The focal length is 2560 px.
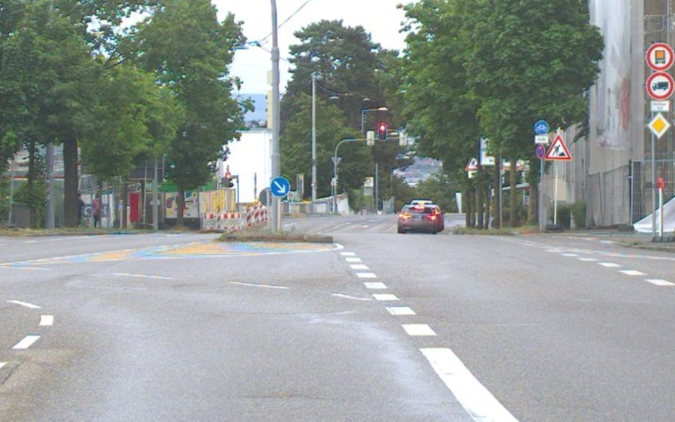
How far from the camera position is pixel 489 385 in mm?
17367

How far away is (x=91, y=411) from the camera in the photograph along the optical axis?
15.5 meters

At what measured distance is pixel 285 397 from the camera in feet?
53.9

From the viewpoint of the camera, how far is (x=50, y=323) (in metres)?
23.4

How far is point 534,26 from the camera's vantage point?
75.6m

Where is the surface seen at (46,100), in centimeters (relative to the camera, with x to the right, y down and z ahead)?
(-889, -335, 7824)

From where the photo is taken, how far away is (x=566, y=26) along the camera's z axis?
76243mm

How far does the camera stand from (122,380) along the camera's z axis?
58.4 ft

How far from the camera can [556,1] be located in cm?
7576

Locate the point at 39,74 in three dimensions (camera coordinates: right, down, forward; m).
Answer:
(-9.05, -4.13, 77.68)

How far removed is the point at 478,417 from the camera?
15348 millimetres
